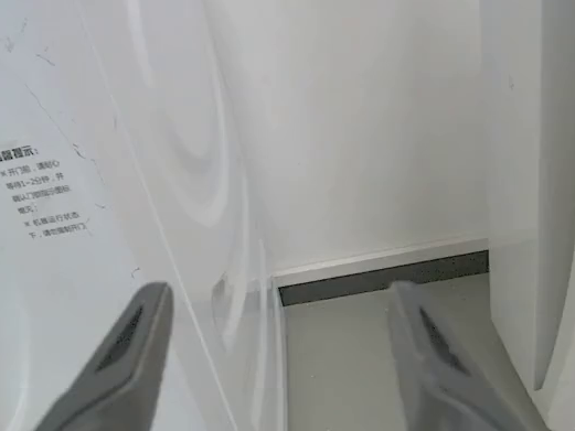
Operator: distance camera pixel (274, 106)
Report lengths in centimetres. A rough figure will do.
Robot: Pixel (274, 106) appears at a camera distance of 77 cm.
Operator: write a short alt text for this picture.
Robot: two gripper fingers reach toward a gap between white surfaces, with a pale wall and a dark baseboard strip behind.
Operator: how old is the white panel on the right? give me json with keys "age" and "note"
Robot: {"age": null, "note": "can't tell how old it is from a photo"}
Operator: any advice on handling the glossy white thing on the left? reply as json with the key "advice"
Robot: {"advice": "don't force it open while it's running, and avoid scraping the shiny surface with the gripper"}
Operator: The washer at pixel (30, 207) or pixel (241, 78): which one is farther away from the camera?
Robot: As for the washer at pixel (30, 207) and pixel (241, 78), the farther away is pixel (241, 78).
